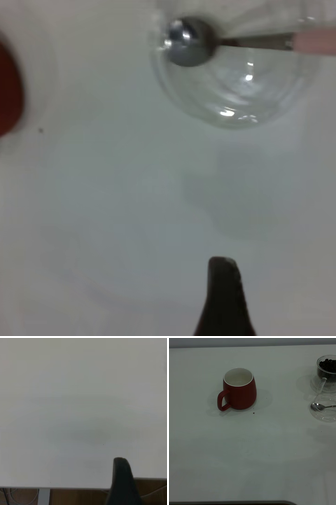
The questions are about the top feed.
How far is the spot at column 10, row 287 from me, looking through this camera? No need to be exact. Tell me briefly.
The depth is 502mm.
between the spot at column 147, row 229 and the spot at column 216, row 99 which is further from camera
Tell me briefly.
That's the spot at column 147, row 229.
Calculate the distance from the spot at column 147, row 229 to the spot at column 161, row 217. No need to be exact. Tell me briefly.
Close to 20mm.
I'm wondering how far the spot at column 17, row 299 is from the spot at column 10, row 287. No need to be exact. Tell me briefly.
Close to 18mm.
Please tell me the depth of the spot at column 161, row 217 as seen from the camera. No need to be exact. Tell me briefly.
298mm from the camera.
